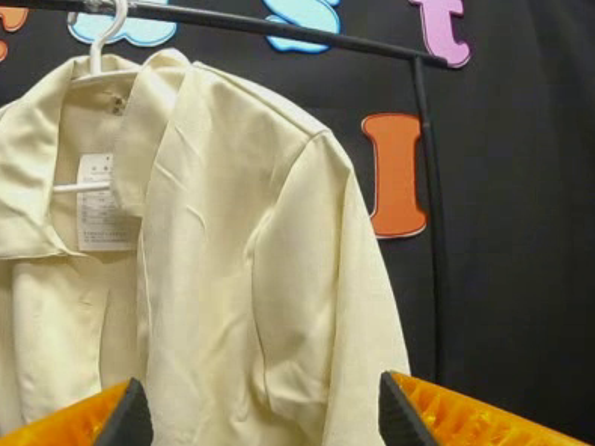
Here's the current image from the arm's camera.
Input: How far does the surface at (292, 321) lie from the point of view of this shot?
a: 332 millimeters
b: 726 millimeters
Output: a
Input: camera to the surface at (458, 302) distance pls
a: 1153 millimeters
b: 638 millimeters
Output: a
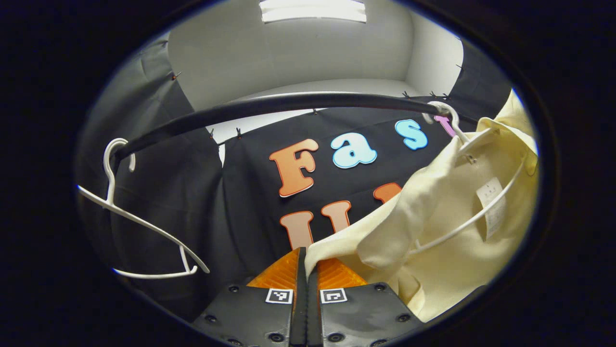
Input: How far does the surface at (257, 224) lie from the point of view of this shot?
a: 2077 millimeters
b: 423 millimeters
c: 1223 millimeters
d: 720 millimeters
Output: d
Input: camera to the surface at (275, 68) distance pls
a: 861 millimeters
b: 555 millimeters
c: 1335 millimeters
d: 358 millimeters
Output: c
